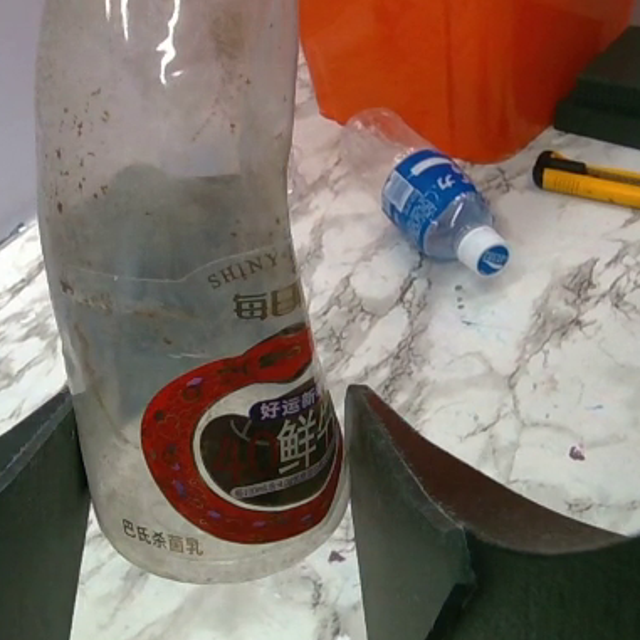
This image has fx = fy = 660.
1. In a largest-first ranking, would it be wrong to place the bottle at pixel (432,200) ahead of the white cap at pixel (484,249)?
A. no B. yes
A
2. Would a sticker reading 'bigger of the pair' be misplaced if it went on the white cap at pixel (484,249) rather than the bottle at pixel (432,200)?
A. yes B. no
A
